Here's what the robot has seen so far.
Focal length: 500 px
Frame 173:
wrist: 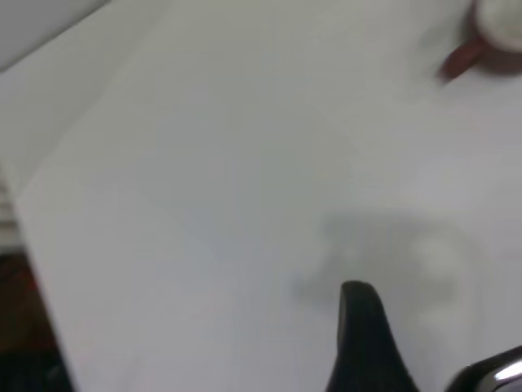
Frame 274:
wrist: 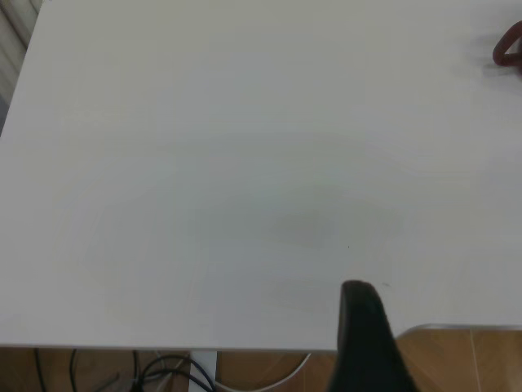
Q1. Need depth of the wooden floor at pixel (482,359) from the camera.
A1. 1137 mm

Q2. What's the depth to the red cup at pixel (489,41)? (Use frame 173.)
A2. 507 mm

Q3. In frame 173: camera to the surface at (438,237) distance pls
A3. 538 mm

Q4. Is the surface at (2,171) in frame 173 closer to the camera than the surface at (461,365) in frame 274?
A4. yes

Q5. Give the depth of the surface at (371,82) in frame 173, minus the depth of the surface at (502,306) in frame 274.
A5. 118 mm

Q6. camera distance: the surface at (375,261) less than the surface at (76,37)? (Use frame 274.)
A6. yes

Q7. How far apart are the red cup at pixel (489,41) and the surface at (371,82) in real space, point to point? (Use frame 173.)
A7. 123 mm

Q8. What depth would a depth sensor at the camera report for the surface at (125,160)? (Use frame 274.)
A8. 531 mm

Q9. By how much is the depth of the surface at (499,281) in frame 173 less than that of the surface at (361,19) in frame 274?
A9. 83 mm

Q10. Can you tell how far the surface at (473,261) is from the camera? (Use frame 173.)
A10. 528 mm

